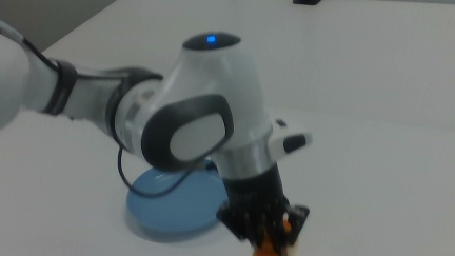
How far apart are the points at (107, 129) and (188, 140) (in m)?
0.126
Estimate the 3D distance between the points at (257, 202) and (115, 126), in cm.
20.7
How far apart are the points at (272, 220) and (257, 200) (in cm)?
5.5
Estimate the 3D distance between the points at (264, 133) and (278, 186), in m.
0.089
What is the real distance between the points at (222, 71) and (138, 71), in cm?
13.1
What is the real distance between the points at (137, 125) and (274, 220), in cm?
25.5
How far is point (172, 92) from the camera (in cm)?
70.7
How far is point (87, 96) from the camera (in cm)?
76.3
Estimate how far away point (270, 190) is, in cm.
81.7
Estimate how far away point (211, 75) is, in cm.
71.6
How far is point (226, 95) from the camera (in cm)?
72.9
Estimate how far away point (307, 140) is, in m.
0.811
